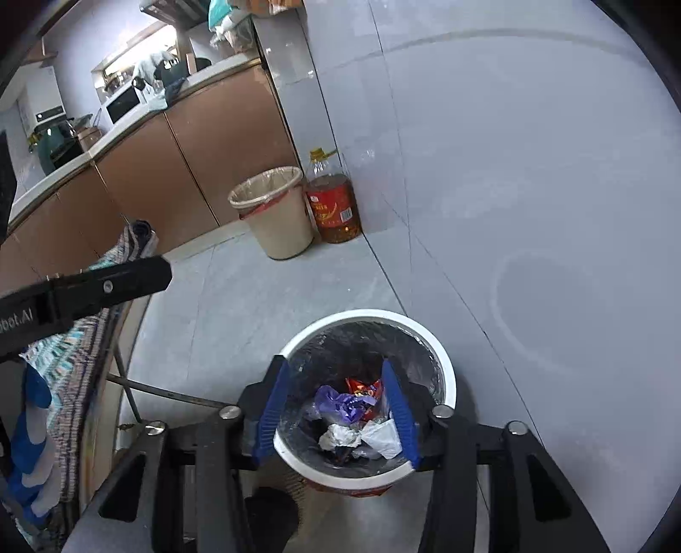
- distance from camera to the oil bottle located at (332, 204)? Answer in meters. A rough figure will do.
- Approximately 0.85 meters
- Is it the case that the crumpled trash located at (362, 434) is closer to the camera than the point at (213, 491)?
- No
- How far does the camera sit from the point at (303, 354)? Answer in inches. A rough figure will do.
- Approximately 15 inches
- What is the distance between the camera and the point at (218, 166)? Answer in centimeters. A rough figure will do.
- Approximately 94 centimeters
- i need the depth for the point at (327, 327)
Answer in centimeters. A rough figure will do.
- Approximately 40 centimeters
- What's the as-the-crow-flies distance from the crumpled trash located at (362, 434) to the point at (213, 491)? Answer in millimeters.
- Approximately 382 millimeters
